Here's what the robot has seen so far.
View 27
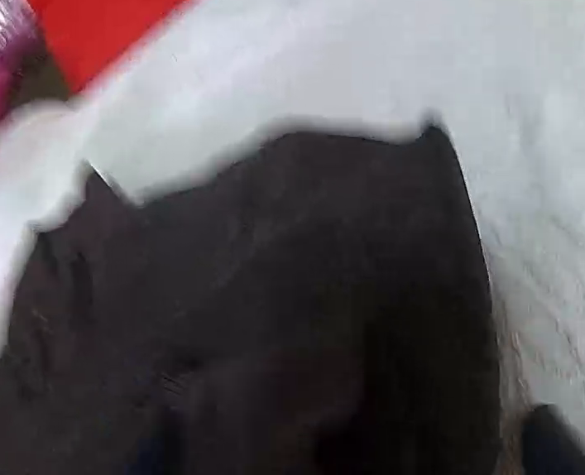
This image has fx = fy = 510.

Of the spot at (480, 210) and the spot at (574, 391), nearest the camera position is the spot at (574, 391).
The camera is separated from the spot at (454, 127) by twenty-two centimetres.
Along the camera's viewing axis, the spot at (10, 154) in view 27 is fifty-eight centimetres out.
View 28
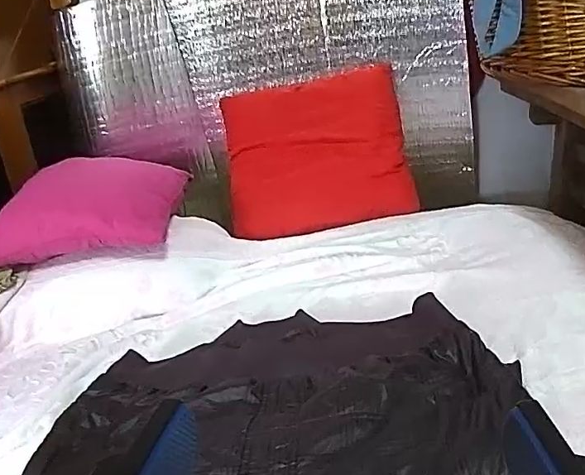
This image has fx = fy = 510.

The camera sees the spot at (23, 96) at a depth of one hundred five centimetres.
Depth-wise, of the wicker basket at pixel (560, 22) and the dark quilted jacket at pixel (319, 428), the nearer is the dark quilted jacket.
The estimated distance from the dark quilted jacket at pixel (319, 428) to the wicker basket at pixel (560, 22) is seventy-two centimetres.
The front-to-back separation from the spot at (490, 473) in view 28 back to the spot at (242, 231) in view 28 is seventy-one centimetres.
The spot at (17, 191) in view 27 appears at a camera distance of fifty-five centimetres.
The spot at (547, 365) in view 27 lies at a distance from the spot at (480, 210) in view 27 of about seven centimetres.
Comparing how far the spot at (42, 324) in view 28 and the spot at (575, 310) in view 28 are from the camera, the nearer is the spot at (575, 310) in view 28.
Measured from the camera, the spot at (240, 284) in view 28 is eighty-five centimetres away.
